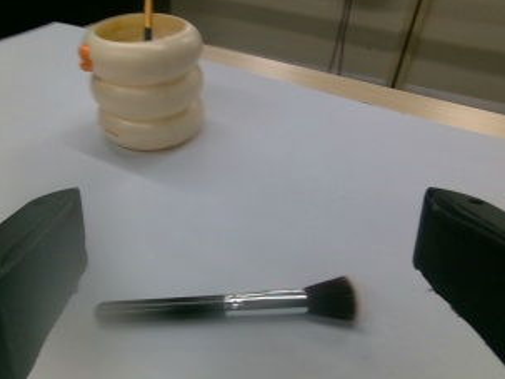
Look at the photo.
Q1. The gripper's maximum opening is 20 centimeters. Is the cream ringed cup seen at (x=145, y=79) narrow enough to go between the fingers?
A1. Yes

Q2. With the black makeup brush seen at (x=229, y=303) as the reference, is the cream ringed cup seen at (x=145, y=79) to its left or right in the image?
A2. left

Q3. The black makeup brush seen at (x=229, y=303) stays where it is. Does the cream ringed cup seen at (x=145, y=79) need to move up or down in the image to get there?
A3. down

